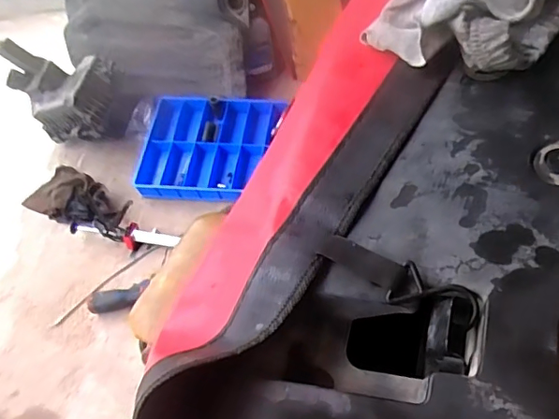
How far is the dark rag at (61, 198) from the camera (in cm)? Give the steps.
Endpoints: (40, 185), (109, 216)
True span: about 22.2 cm
Apparent span = sqrt((109 - 40)^2 + (216 - 185)^2) = 76 px
Focal length: about 530 px
Distance from the camera = focal length * true span / apparent span = 530 * 22.2 / 76 = 154.8 cm
